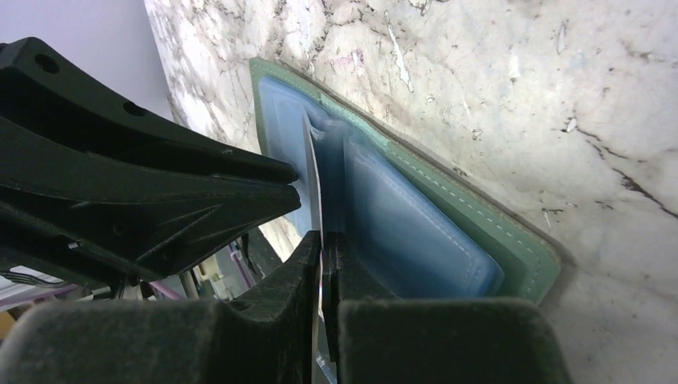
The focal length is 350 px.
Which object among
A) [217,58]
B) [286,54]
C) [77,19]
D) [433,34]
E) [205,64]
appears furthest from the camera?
[77,19]

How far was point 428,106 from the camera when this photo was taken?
97 millimetres

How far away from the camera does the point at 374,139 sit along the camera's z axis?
120mm

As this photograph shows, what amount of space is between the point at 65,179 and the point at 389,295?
117 millimetres

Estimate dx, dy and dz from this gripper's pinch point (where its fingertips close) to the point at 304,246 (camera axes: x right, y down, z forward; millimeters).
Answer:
(-6, 0, -29)

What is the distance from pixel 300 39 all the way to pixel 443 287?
0.372 ft

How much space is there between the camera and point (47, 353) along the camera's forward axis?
30mm

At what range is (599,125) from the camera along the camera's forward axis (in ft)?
0.205

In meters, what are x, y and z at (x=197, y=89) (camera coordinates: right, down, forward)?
(-0.157, -0.115, 0.376)

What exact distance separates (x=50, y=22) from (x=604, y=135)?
684mm

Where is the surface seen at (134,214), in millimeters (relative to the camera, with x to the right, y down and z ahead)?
(-91, 9, 151)

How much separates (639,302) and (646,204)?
2.0 cm

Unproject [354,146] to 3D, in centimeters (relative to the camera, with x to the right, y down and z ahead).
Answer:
(0.5, -1.7, 12.8)

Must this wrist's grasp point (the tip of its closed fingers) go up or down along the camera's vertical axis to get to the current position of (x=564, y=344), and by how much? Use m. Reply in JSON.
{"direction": "down", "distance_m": 0.018}

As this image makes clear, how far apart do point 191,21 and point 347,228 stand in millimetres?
258

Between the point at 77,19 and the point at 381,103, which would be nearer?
the point at 381,103

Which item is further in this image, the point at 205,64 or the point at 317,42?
the point at 205,64

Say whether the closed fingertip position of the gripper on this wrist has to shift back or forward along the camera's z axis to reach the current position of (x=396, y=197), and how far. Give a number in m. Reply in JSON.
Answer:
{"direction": "back", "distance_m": 0.033}

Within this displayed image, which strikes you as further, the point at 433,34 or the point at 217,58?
the point at 217,58

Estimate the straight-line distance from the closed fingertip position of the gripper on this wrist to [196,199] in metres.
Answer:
0.059

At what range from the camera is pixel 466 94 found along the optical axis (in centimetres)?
8.5

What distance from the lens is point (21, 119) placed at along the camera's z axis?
0.432 ft

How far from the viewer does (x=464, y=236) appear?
0.096m

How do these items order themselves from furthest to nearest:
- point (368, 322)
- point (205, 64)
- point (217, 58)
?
point (205, 64) → point (217, 58) → point (368, 322)

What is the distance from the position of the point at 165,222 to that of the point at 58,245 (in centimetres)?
4.2

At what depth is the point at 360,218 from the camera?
0.140m

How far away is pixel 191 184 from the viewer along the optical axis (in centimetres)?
14.6
